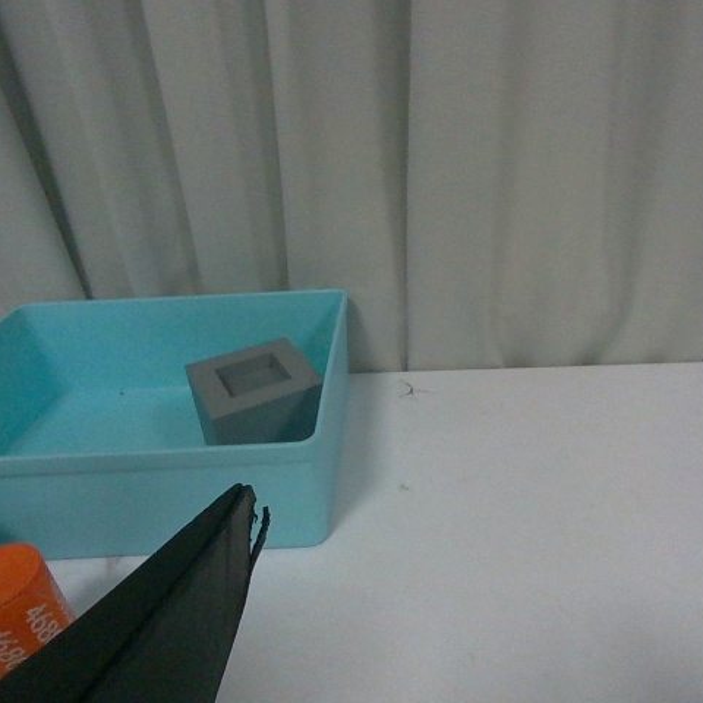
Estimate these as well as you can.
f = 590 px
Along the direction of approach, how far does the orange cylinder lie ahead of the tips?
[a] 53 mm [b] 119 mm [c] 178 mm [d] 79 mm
[b] 119 mm
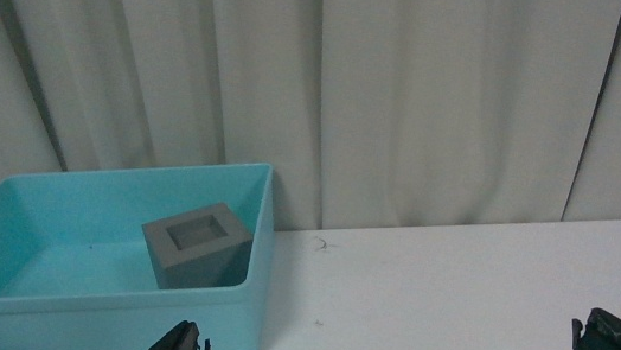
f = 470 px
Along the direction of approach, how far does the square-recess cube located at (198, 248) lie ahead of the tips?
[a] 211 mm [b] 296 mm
[b] 296 mm
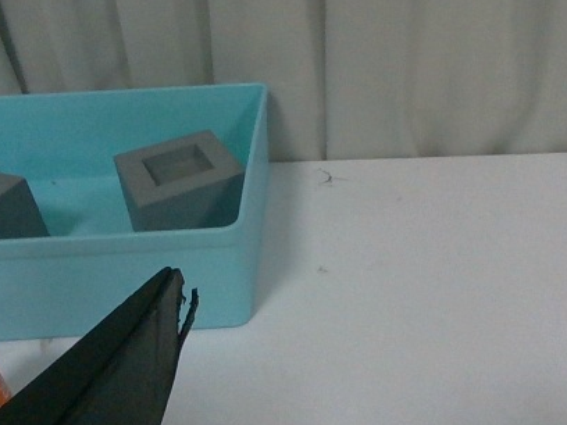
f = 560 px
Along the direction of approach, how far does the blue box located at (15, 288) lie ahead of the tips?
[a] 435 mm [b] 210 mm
[b] 210 mm
